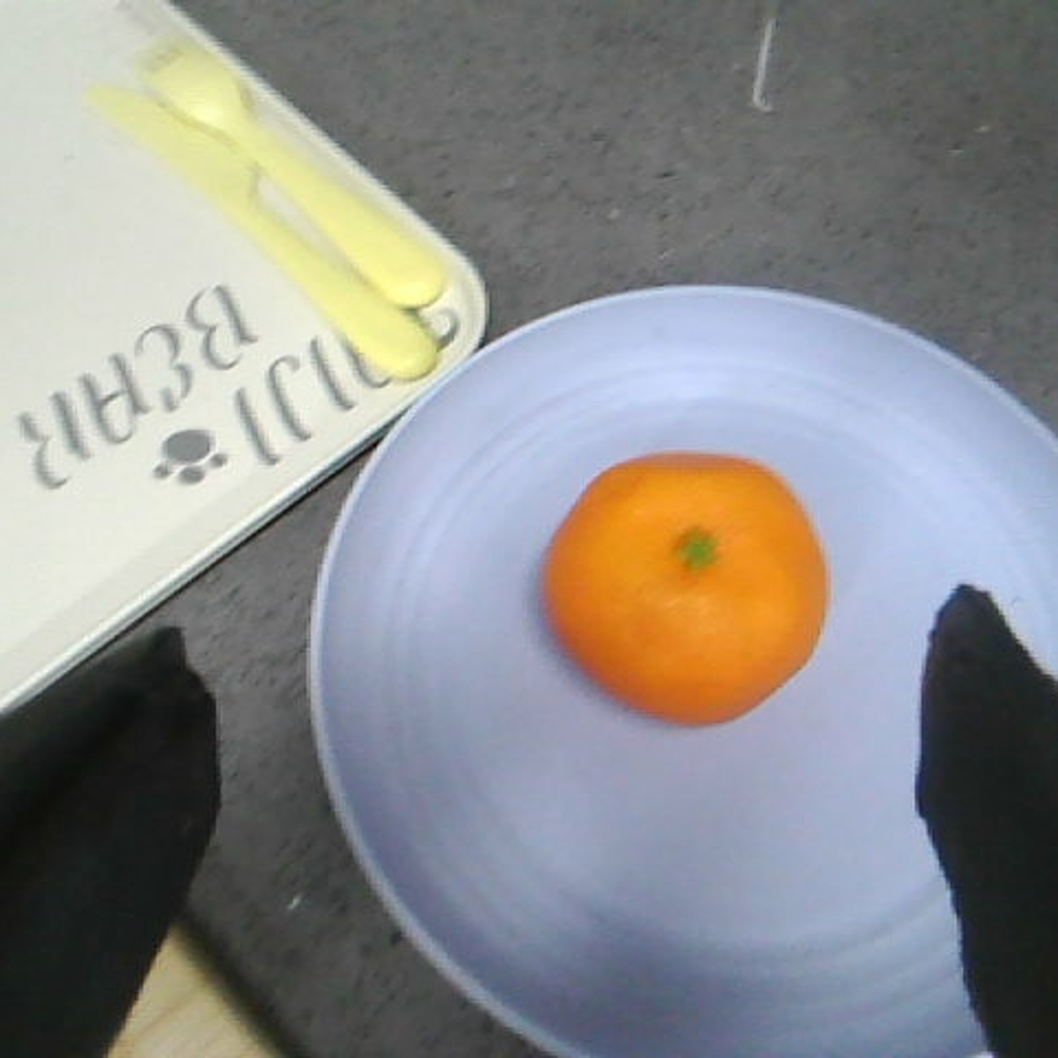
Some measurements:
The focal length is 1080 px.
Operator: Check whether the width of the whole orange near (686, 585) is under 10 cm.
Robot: Yes.
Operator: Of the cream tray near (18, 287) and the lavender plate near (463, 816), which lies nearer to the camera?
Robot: The lavender plate.
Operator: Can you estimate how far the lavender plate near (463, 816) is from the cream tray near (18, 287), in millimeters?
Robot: 226 mm.
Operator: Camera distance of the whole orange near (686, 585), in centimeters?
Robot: 25.5 cm.
